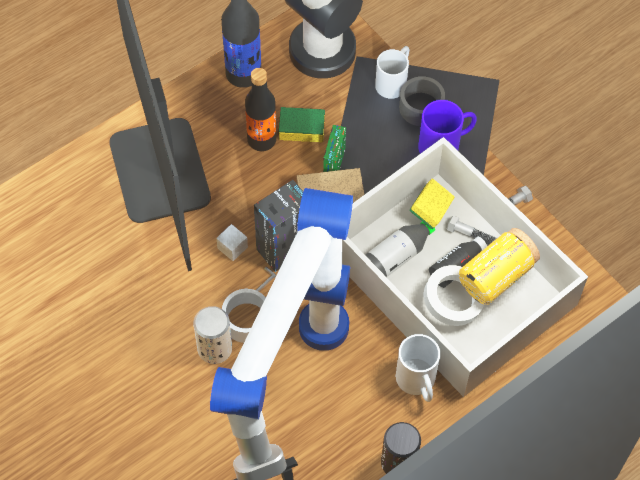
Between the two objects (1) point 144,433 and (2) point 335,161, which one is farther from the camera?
(2) point 335,161

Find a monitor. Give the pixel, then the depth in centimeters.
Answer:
[142, 155], 297.6 centimeters

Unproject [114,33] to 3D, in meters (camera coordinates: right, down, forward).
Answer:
(-0.567, -0.570, 4.043)

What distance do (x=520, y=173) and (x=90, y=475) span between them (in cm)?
162.5

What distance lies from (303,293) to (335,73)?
32.58 inches

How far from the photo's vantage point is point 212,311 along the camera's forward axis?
105.75 inches

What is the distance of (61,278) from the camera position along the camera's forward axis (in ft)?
9.358

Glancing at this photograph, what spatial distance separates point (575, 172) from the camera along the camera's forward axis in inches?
151.27

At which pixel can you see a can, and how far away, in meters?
[213,335], 2.663 meters

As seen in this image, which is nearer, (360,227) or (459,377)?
(459,377)

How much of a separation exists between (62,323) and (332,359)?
0.522 m

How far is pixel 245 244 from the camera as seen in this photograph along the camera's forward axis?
9.414 ft

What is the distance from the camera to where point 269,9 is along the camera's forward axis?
408.7 cm

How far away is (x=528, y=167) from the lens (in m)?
3.848

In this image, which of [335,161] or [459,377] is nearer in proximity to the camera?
[459,377]

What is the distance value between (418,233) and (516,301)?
0.231 meters

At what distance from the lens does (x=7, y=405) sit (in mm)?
2725

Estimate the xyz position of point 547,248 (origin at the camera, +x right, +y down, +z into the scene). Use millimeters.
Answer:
(431, 16, 2771)

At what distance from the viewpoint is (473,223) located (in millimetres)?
2914
